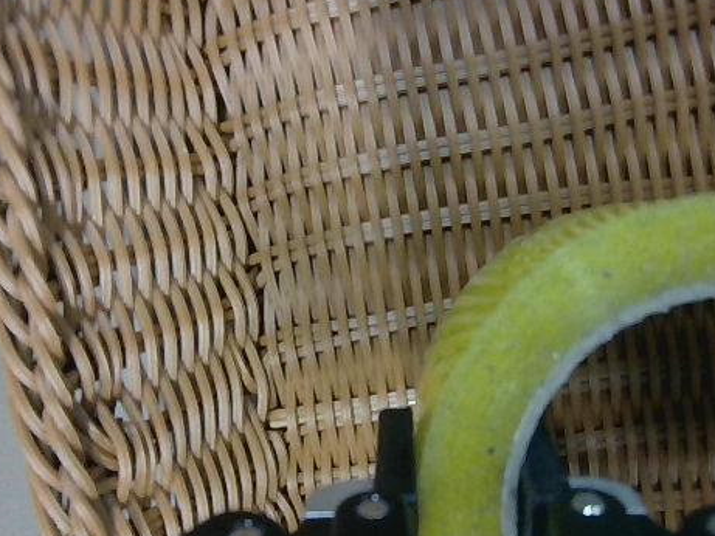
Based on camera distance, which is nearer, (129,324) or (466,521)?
(466,521)

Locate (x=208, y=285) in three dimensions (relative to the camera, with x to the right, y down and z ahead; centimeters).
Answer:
(-3.9, 0.5, 19.5)

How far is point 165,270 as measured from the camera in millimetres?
187

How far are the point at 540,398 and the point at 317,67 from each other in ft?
0.376

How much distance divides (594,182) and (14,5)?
143 mm

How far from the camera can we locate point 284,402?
0.208 metres

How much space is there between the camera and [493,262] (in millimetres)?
153

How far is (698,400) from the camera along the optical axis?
0.623 feet

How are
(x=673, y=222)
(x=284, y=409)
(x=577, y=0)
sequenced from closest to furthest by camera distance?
(x=673, y=222) → (x=577, y=0) → (x=284, y=409)

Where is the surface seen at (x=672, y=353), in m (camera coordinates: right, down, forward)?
(0.084, 0.023, 0.189)

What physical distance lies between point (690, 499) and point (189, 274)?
0.425 feet

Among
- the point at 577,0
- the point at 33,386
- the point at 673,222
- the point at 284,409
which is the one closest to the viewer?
the point at 673,222

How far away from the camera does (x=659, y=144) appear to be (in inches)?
7.31

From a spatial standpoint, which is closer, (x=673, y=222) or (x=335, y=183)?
(x=673, y=222)

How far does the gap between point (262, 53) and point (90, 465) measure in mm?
114

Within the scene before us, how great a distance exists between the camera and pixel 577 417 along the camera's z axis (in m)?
0.196

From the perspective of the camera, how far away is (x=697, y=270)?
12.2 centimetres

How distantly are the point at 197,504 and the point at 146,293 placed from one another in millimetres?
77

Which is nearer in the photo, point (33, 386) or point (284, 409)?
point (33, 386)

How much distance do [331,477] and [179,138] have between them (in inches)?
4.04

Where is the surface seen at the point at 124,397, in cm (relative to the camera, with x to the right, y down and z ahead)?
(-5.5, 3.1, 17.6)

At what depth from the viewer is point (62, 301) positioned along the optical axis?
16.7 centimetres

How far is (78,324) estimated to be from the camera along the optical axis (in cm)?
16.9
